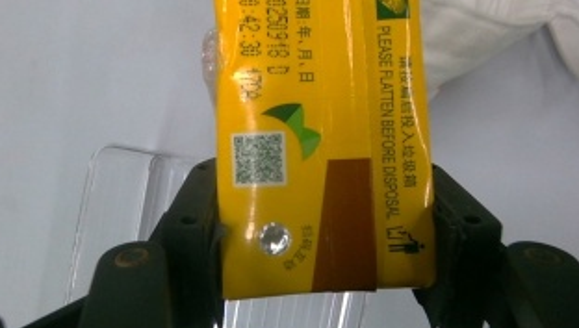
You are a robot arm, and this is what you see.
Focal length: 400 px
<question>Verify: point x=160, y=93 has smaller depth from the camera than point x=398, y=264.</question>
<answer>No</answer>
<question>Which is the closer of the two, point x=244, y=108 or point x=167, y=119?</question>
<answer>Point x=244, y=108</answer>
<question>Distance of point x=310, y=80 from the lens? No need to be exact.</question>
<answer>8 centimetres</answer>
